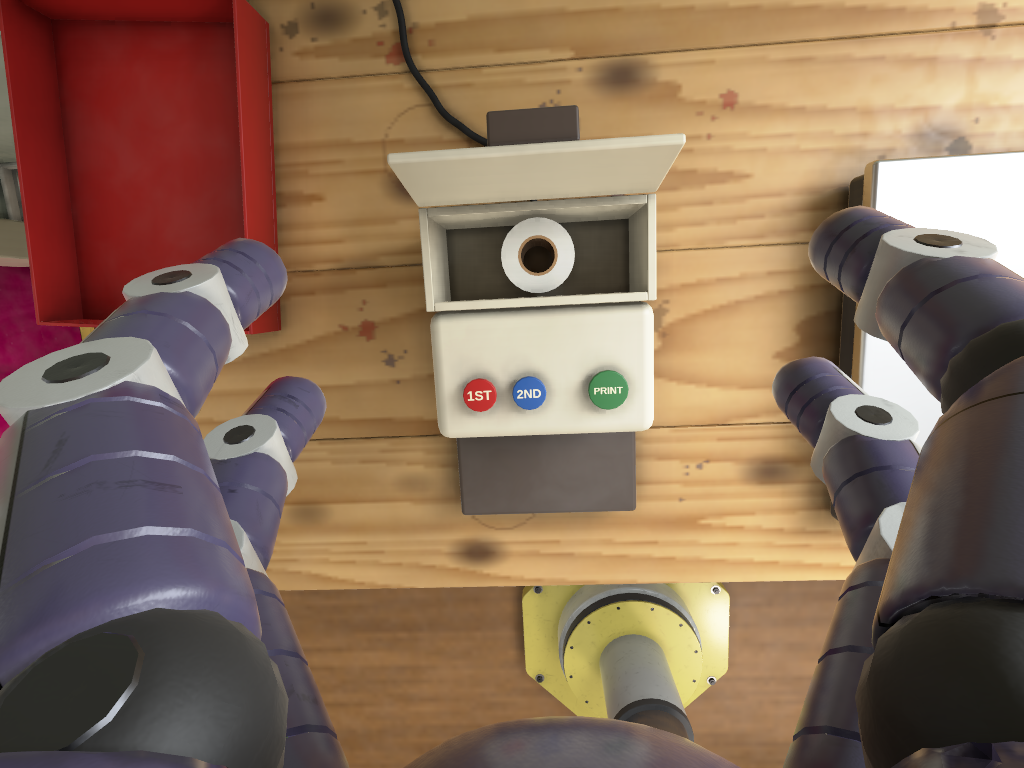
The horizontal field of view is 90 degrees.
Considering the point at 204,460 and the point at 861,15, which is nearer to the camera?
the point at 204,460

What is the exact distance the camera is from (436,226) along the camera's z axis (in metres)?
0.379

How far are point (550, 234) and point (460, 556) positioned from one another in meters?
0.326

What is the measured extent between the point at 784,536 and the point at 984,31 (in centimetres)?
45.0

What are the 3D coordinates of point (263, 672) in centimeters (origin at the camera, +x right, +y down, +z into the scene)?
(-2.9, 3.4, 6.0)

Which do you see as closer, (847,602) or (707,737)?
(847,602)

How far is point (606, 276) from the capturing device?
0.419 m

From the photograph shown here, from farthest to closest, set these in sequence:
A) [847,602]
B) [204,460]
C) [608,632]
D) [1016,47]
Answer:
[608,632] > [1016,47] > [847,602] > [204,460]

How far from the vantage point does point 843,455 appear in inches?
6.41

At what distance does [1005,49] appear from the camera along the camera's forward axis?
41.0cm

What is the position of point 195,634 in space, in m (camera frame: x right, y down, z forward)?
(-0.035, 0.028, 0.057)

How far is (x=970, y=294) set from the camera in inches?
4.44

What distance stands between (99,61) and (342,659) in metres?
1.548

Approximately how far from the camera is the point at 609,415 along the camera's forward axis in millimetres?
366

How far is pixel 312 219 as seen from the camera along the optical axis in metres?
0.461

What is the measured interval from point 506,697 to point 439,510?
1.296 m

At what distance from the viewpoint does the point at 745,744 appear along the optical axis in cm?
150.4

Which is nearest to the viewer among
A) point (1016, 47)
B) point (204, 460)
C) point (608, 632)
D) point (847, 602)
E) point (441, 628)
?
point (204, 460)

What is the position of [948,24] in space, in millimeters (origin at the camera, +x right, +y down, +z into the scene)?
(349, -287, 409)

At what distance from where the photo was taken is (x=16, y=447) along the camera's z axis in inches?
3.35

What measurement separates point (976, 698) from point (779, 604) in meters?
1.650

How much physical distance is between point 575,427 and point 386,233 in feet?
0.810
